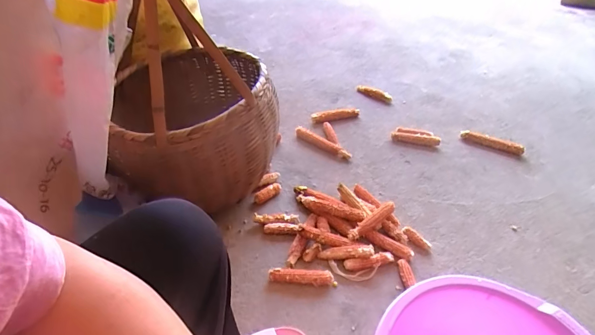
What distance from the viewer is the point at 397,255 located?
0.835 meters

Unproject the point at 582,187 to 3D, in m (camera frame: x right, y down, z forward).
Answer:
(0.861, 0.061, 1.063)

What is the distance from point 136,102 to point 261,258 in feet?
1.551

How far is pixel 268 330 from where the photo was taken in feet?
2.202

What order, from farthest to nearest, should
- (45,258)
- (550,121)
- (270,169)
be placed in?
(550,121)
(270,169)
(45,258)

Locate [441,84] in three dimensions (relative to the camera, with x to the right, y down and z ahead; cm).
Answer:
(61.1, -34.9, 149.1)

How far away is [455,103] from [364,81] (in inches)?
14.54

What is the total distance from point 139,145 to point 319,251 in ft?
1.500

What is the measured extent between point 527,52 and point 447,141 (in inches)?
37.65

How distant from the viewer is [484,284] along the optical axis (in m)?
0.621

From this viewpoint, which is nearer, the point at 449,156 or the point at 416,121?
the point at 449,156

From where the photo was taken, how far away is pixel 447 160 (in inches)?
43.94

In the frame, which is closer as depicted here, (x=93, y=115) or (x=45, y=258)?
(x=45, y=258)

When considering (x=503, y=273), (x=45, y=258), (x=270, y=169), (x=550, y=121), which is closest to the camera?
(x=45, y=258)

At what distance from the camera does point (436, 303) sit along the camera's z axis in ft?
2.136

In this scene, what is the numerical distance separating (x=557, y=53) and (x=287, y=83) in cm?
139.3

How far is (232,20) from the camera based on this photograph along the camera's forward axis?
5.882 feet

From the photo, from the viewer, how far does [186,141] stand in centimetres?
64.3

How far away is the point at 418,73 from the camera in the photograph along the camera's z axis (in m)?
1.546

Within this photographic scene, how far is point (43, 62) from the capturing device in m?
0.571

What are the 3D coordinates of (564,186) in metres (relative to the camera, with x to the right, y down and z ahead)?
(0.809, 0.057, 1.066)

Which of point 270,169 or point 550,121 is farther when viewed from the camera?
point 550,121

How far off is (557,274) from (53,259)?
100.8cm
